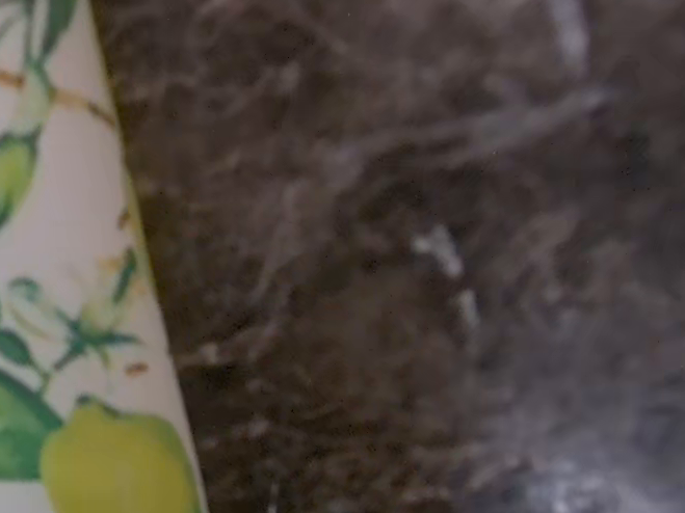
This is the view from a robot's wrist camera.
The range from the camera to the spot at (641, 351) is 0.085m.
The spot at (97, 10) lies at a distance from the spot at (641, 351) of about 0.065m.
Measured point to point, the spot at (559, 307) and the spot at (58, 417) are 0.055m apart.
